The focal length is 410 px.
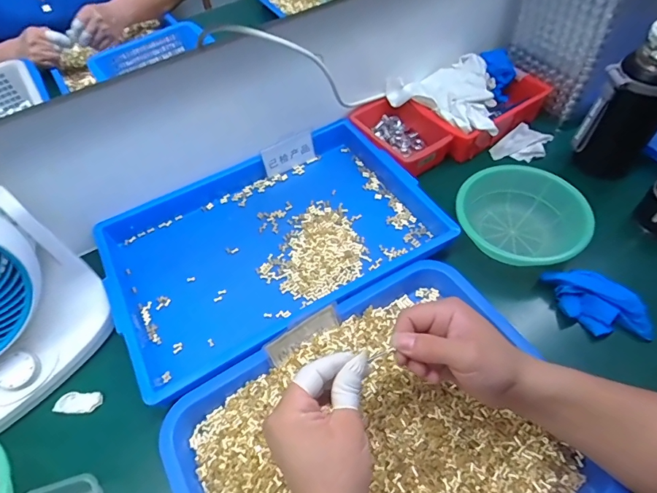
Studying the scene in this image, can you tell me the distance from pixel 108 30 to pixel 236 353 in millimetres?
737

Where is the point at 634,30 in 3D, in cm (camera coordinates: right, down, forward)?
(37.9, -26.9, 50.6)

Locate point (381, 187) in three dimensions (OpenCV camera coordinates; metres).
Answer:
(0.082, -0.091, 0.631)

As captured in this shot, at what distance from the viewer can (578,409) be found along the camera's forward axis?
1.097 feet

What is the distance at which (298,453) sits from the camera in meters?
0.29

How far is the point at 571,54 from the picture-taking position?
62.3cm

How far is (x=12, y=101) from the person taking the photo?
2.437 feet

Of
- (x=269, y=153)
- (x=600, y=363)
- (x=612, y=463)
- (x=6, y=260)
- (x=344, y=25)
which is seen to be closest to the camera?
(x=612, y=463)

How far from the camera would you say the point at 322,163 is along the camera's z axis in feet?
2.22

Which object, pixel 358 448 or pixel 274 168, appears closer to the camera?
pixel 358 448

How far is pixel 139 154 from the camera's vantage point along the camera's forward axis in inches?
24.37

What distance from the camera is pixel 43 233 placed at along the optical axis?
448 mm

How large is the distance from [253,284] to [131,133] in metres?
0.30

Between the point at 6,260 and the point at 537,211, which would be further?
the point at 537,211

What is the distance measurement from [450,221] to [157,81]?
463 millimetres

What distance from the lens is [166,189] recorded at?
63.3cm

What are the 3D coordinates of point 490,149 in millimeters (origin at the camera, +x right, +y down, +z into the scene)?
(266, -159, 668)

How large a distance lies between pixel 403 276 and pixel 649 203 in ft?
1.06

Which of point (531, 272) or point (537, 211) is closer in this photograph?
point (531, 272)

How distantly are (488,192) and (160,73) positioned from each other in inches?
19.73

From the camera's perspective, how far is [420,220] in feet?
1.93

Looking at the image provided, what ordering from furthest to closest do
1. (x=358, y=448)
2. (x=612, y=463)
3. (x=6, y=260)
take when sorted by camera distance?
(x=6, y=260) → (x=612, y=463) → (x=358, y=448)

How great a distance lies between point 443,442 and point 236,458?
0.20 m
